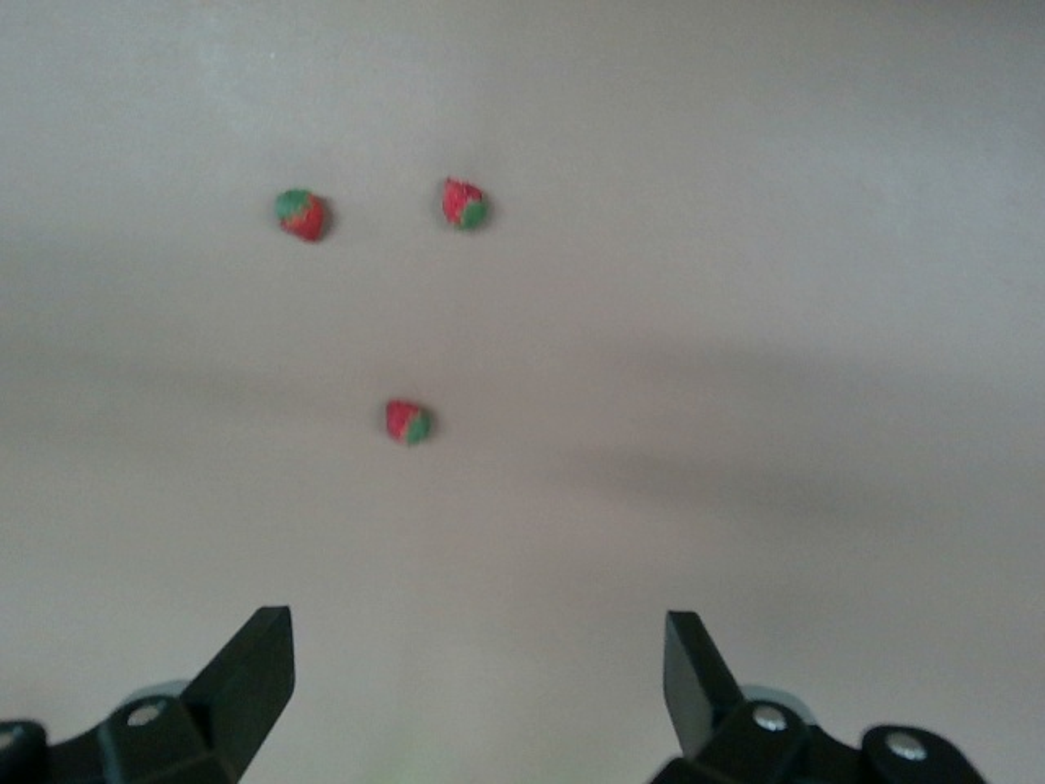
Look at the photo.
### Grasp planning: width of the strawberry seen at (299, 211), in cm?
3.1 cm.

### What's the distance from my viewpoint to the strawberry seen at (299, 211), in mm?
436 mm.

